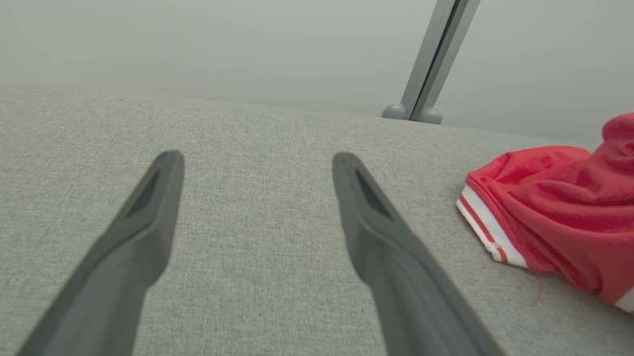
From where this photo was taken, how far away is the point at x=440, y=77?
(A) 1.40 m (B) 0.72 m
Answer: B
From where this photo was taken, how far away is the point at x=426, y=55?
(A) 0.16 m (B) 0.69 m (C) 0.33 m (D) 1.45 m
Answer: B
From where this photo was taken, how far away is the point at x=219, y=159?
(A) 0.64 m (B) 0.32 m
Answer: B
From where this photo was taken, how far away is the point at x=270, y=190?
(A) 0.30 m (B) 0.47 m
Answer: A
From where this photo was taken, how far away is the point at x=87, y=209?
(A) 0.25 m (B) 0.46 m (C) 0.84 m
Answer: A
From where this photo was taken, how far away is the point at x=628, y=318?
(A) 0.54 m (B) 0.26 m (C) 0.13 m
Answer: B
depth of the point at x=73, y=297
(A) 0.03 m (B) 0.04 m (C) 0.02 m (D) 0.06 m
Answer: D
